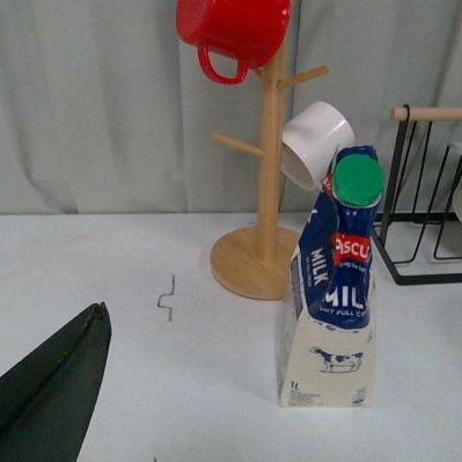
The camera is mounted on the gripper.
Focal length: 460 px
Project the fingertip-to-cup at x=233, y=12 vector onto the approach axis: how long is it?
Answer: approximately 11.2 inches
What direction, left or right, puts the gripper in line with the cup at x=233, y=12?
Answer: left
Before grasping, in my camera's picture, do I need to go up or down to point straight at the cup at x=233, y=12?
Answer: up
